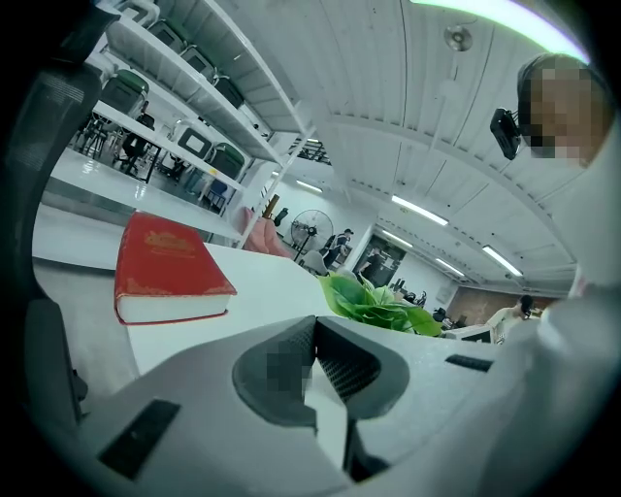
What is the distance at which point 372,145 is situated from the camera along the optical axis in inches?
85.69

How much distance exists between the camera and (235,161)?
1031 millimetres

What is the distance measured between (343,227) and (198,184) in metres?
4.399

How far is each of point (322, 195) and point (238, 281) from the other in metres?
4.987

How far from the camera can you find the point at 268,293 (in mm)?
382

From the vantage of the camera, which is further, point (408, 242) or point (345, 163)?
point (408, 242)

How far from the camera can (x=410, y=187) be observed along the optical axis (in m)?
2.576

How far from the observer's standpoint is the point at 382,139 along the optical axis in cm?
191.8

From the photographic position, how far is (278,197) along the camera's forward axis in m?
4.506

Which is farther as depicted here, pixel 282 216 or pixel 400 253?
pixel 282 216

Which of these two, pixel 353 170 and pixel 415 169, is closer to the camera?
pixel 415 169

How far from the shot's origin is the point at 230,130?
1.019 metres

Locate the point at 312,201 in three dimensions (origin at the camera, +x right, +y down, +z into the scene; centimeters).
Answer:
(-0.5, -153.5, 504.5)

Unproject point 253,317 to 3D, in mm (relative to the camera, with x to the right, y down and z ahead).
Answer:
(-116, 144, 258)

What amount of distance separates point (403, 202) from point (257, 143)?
2.652 meters

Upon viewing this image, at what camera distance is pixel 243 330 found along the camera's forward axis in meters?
0.211

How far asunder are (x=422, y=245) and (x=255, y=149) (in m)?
5.099
